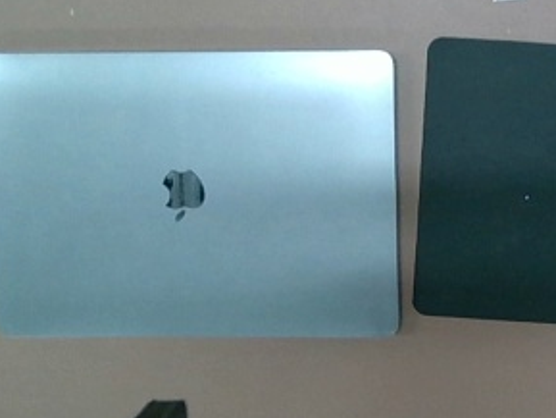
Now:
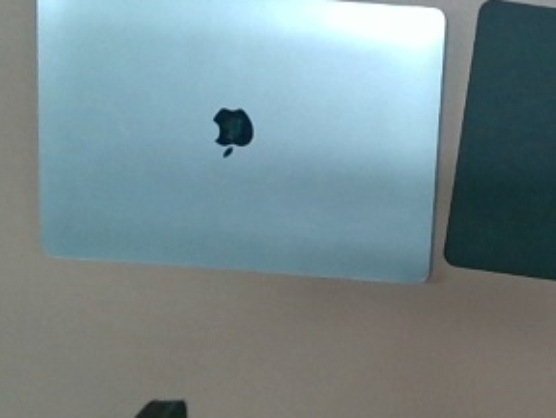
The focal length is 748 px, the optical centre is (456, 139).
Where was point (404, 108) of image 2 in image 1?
[358, 156]
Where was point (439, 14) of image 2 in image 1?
[387, 57]
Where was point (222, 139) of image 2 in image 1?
[173, 203]
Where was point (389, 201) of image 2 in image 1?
[351, 253]
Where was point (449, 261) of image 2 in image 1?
[419, 310]
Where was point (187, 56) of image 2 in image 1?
[131, 120]
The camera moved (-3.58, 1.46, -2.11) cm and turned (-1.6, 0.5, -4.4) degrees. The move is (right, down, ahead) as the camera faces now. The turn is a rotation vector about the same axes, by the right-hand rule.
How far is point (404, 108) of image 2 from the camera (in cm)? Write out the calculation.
In image 1: (358, 156)
Lens distortion: small
Corrected for the turn = (358, 156) rotated by (1.6, -0.5, 4.4) degrees = (351, 127)
Parallax in x = 351 - 404 = -53 px
Pixels from centre = 351 - 456 = -105 px
Depth = (focal length × move right - pixels from centre × move ahead) / parallax = (748 × (-3.58) - (-105) × (-2.11)) / (-53) = (-2677.84 - 221.55) / (-53) = -2899.39 / (-53) = 54.7 cm
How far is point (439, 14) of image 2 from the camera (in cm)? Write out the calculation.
In image 1: (387, 57)
Lens distortion: small
Corrected for the turn = (387, 57) rotated by (1.6, -0.5, 4.4) degrees = (387, 30)
Parallax in x = 387 - 439 = -52 px
Pixels from centre = 387 - 456 = -69 px
Depth = (focal length × move right - pixels from centre × move ahead) / parallax = (748 × (-3.58) - (-69) × (-2.11)) / (-52) = (-2677.84 - 145.59) / (-52) = -2823.43 / (-52) = 54.3 cm
